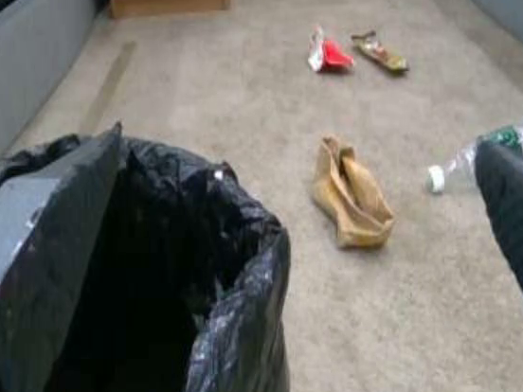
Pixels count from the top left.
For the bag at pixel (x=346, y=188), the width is 91 millimetres.
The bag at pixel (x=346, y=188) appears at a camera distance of 728 millimetres.
